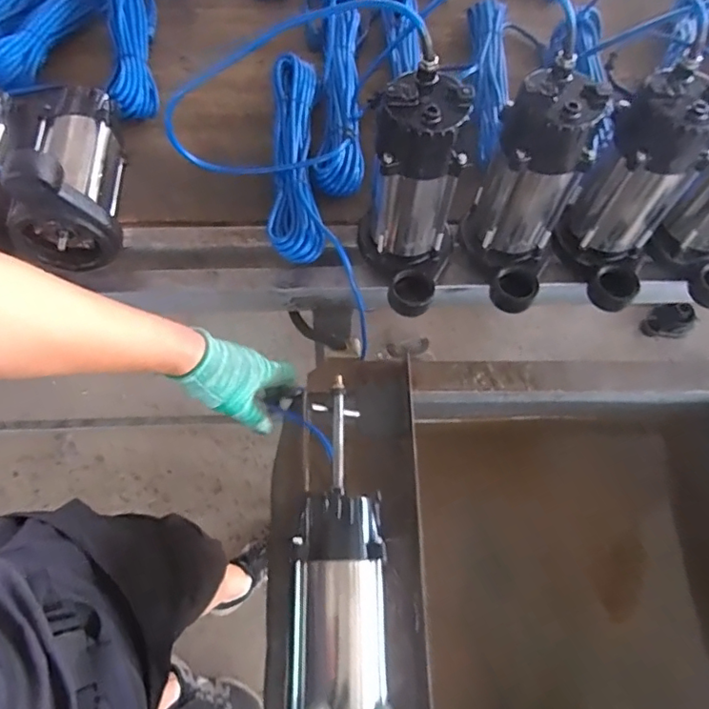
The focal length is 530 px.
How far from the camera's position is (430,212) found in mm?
649

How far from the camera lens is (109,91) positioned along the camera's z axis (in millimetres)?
739

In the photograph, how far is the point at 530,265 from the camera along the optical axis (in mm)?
671

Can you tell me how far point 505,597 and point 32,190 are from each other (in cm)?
77.3

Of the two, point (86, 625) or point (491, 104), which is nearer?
point (86, 625)

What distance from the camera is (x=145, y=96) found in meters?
0.778

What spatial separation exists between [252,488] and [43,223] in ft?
2.837

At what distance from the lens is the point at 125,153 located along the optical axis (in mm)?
772

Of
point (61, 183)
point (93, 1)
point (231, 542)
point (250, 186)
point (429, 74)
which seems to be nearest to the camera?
point (429, 74)

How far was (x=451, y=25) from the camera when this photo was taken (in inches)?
35.01

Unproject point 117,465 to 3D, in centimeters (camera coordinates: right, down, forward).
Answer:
(-59.5, 27.9, 133.7)

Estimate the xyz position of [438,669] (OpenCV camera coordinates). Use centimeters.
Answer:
(11.2, 41.9, 70.8)

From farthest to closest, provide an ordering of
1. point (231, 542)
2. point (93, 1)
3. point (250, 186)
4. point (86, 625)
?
point (231, 542) → point (93, 1) → point (250, 186) → point (86, 625)

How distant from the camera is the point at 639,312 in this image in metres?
1.508

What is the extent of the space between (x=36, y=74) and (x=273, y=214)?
47.0cm

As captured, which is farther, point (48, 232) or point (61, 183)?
point (48, 232)

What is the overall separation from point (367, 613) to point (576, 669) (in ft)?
1.271

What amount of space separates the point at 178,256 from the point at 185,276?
43 millimetres

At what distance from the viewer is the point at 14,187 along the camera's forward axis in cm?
56.3

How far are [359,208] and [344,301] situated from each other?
14.0 centimetres

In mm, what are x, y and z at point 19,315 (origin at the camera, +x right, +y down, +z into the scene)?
(-237, -27, 376)

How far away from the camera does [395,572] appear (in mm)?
557
